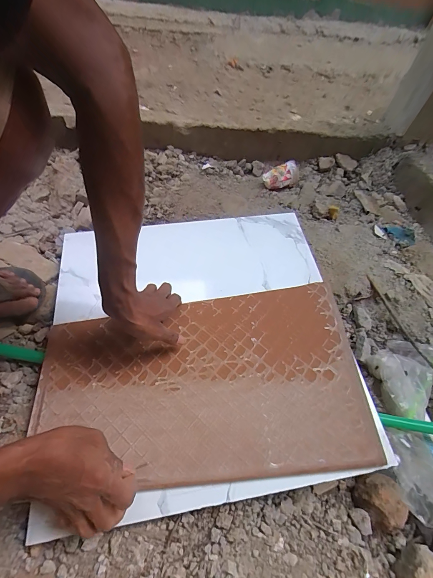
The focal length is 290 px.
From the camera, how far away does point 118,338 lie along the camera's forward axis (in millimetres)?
474

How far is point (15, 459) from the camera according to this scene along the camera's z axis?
28.2 centimetres

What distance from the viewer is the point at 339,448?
402mm

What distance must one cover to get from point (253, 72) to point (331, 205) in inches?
50.80

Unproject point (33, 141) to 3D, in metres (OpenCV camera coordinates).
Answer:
(-0.175, -0.141, 0.274)

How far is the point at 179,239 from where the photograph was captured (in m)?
0.622

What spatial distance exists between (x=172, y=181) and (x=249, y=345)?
20.23 inches

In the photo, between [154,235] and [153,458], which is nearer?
[153,458]

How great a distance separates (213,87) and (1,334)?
1.508m

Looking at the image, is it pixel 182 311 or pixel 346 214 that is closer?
pixel 182 311

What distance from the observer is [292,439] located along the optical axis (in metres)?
0.405

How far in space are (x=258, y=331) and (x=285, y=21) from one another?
2293 millimetres

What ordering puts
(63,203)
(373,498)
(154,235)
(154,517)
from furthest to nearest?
(63,203)
(154,235)
(373,498)
(154,517)

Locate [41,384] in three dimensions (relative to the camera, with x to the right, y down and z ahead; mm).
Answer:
(-263, 142, 431)

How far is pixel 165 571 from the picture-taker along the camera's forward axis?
14.00 inches

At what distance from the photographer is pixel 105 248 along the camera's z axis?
0.332 meters

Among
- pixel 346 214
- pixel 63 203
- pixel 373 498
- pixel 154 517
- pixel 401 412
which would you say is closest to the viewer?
pixel 154 517

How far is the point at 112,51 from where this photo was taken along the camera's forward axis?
0.244 meters

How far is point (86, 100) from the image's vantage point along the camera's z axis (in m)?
0.244

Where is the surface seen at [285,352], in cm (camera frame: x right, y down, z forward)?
(11.3, 10.4, 47.1)

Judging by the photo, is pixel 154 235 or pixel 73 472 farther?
pixel 154 235

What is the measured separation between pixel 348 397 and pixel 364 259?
0.365 metres

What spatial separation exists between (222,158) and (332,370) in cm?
67.5
